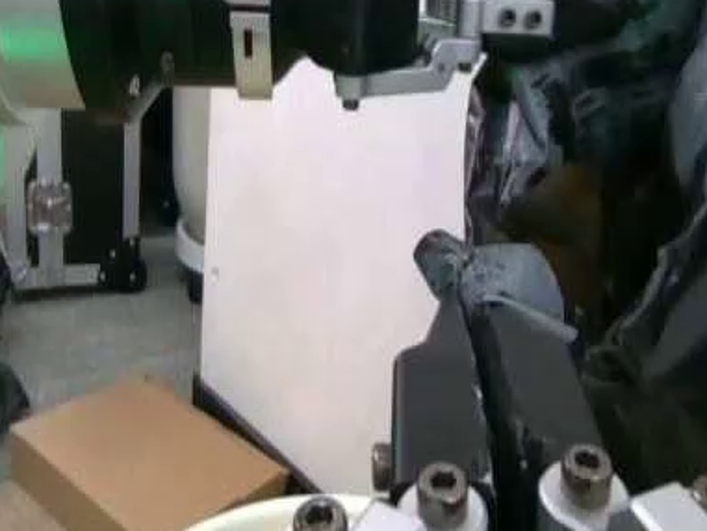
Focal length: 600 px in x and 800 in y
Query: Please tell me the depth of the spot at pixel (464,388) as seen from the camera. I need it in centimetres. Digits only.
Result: 10.4
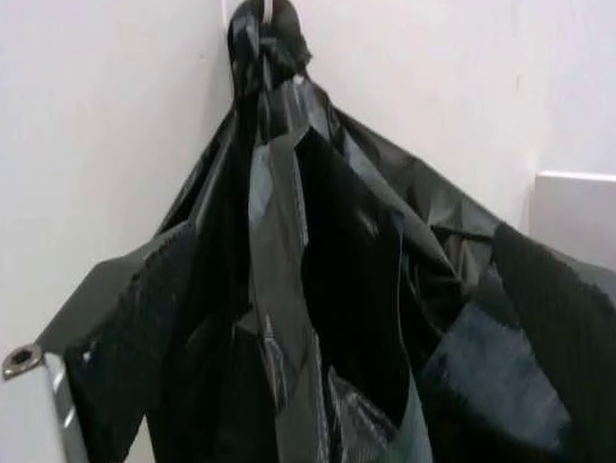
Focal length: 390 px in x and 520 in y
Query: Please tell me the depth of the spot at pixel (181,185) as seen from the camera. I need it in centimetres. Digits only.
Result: 33.3
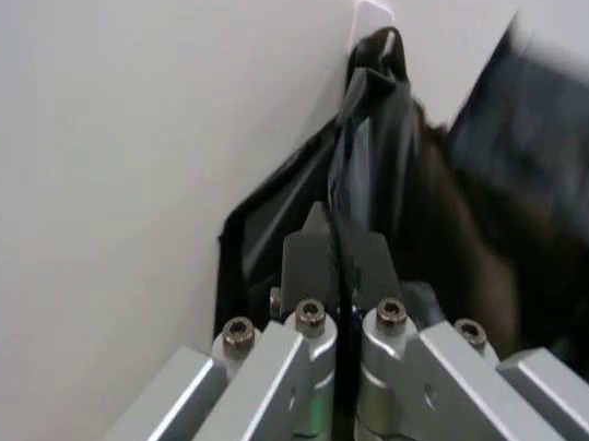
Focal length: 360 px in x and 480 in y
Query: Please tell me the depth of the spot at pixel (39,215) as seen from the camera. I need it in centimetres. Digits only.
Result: 29.6
